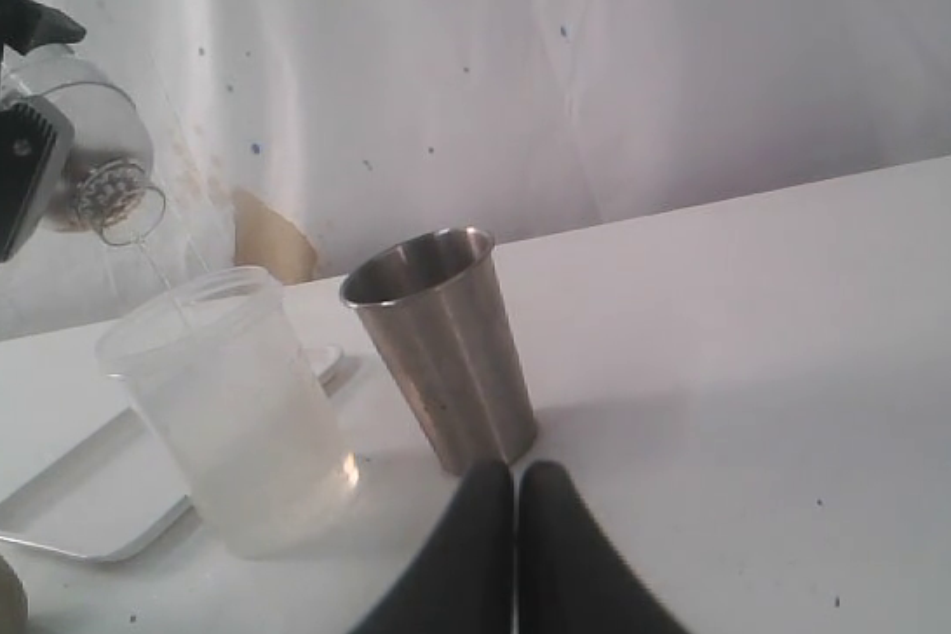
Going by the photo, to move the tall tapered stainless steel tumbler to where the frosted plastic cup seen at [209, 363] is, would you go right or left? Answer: left
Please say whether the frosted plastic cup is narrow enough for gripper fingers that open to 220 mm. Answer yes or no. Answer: Yes.
